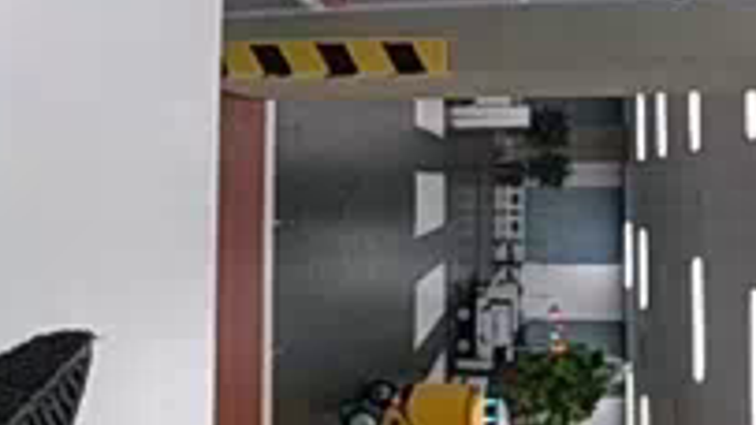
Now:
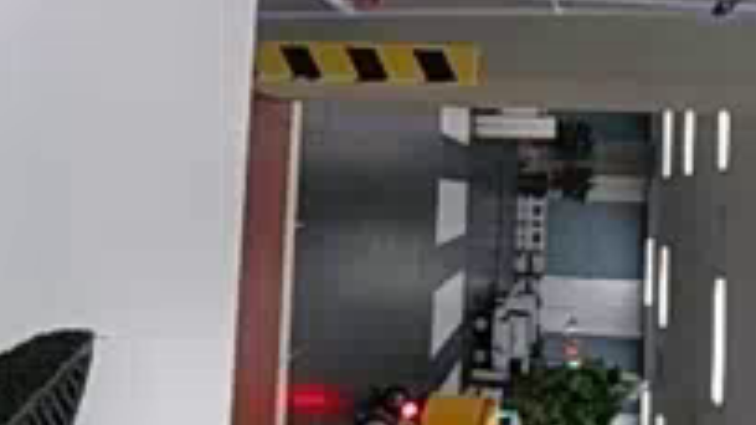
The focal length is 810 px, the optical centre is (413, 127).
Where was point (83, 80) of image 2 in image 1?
[59, 78]
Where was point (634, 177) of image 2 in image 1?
[609, 161]
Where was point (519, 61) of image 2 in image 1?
[488, 50]
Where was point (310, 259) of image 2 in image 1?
[291, 256]
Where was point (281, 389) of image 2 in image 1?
[265, 386]
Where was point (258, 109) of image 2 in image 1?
[231, 109]
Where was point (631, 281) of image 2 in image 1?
[610, 265]
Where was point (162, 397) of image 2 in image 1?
[147, 379]
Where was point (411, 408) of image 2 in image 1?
[397, 399]
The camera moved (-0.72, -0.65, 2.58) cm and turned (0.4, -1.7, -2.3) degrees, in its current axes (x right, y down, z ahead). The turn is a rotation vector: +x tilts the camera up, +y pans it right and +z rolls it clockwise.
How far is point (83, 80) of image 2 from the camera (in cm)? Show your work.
Same point in image 1: (59, 78)
Lens distortion: small
Without the rotation = (59, 78) rotated by (-0.4, 1.7, 2.3) degrees = (90, 71)
Disparity in y = 71 − 80 = -9 px, too small to triangulate
Estimated depth ≈ 39.6 cm
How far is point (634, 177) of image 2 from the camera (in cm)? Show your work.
Same point in image 1: (609, 161)
Lens distortion: small
Without the rotation = (609, 161) rotated by (-0.4, 1.7, 2.3) degrees = (633, 175)
Disparity in y = 175 − 177 = -2 px, too small to triangulate
Estimated depth ≈ 1217.9 cm
